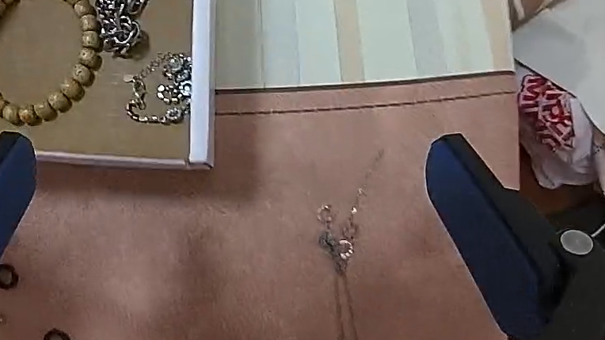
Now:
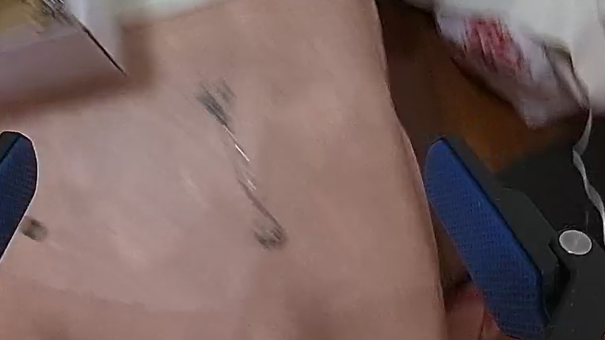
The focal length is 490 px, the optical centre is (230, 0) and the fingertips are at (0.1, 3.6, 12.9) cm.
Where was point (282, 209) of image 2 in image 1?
out of view
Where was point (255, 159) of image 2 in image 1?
[363, 314]
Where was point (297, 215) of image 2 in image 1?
out of view
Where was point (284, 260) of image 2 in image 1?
out of view
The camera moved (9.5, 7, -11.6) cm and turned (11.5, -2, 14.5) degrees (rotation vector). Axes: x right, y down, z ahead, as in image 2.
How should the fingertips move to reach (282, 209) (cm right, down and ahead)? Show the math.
Match in image 1: out of view, so can't triangulate
Estimated depth ≈ 25.4 cm
Right of the camera ≈ 2.9 cm
Down from the camera ≈ 11.7 cm
From the fingertips = (right, down, depth) - fingertips = (2.9, 11.7, 25.4) - (0.1, 3.6, 12.9) = (2.8, 8.1, 12.5) cm
Between the fingers? no
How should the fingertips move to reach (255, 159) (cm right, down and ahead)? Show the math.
Match in image 1: (363, 314)
Lens distortion: too large to triangulate
Estimated depth ≈ 27.2 cm
Right of the camera ≈ 1.4 cm
Down from the camera ≈ 9.2 cm
From the fingertips = (right, down, depth) - fingertips = (1.4, 9.2, 27.2) - (0.1, 3.6, 12.9) = (1.3, 5.6, 14.3) cm
Between the fingers? no
